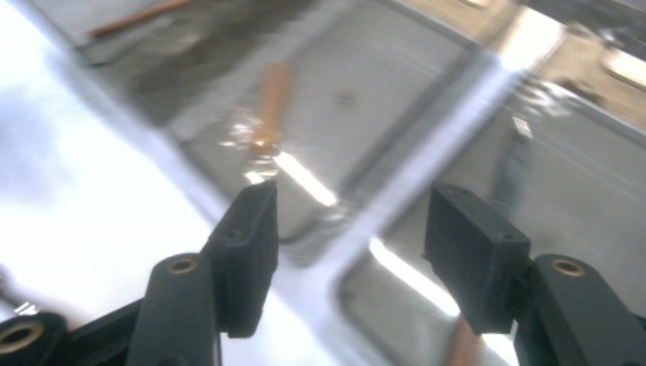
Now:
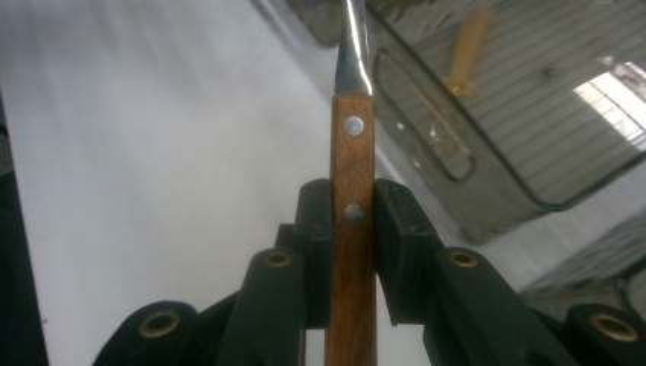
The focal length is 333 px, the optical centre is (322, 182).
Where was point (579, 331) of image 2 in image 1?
on the gripper
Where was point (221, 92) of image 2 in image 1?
[70, 197]
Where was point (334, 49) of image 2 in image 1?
[167, 130]
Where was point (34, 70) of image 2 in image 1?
out of view
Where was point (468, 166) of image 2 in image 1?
hidden
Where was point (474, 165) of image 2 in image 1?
hidden
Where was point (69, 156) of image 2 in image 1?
out of view
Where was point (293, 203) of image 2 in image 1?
[146, 281]
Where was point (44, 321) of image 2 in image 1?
out of view
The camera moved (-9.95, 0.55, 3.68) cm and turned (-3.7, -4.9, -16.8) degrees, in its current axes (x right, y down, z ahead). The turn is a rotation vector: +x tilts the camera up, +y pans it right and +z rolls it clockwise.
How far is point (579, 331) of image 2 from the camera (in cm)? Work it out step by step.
Match in image 1: it moves with the camera, so can't triangulate
Estimated depth ≈ 5.4 cm
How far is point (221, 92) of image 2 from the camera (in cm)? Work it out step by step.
Match in image 1: (70, 197)
Lens distortion: small
With the camera's turn undone = (70, 197) rotated by (3.7, 4.9, 16.8) degrees = (120, 110)
Parallax in x = 120 - 221 = -101 px
Pixels from centre = 120 - 322 = -202 px
Depth = (focal length × move right - pixels from centre × move ahead) / parallax = (333 × (-9.95) - (-202) × 3.68) / (-101) = (-3313.35 - (-743.36)) / (-101) = -2569.99 / (-101) = 25.4 cm
